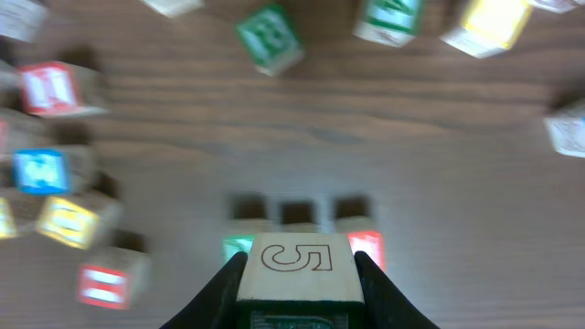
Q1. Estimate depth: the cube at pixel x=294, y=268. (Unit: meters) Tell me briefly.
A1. 0.079 metres, roughly.

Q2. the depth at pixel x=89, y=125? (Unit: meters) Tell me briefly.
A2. Pixel x=89, y=125 sits about 0.223 metres away.

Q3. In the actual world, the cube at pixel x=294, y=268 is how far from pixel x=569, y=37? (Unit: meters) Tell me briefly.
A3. It comes to 0.260 metres.

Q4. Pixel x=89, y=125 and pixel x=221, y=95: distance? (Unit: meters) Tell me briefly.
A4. Somewhere around 0.104 metres.

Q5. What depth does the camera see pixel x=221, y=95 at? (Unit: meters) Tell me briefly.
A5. Close to 0.218 metres.

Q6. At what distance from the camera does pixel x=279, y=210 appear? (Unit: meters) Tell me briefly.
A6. It's roughly 0.231 metres from the lens.

